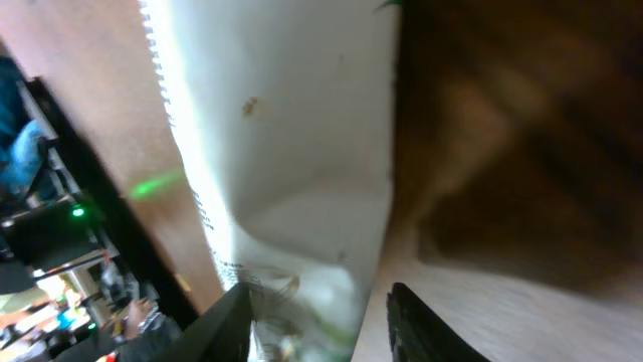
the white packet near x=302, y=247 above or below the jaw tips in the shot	above
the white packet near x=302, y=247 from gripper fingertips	0.019 metres
